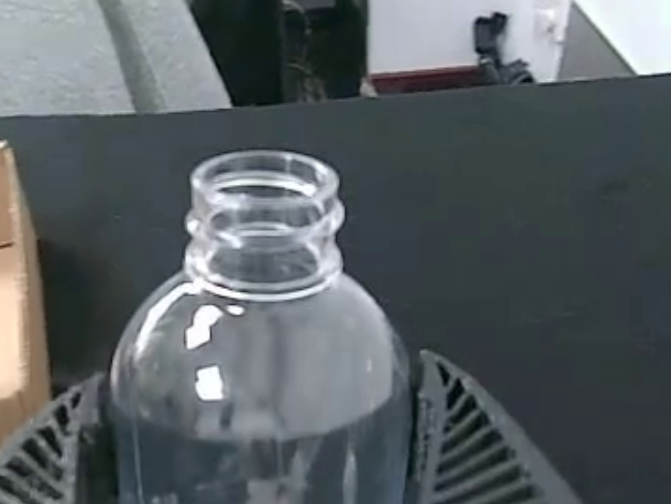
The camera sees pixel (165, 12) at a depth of 66.5 cm.
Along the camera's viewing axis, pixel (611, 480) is 26.5 cm out.
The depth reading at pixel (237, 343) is 11.1 cm.
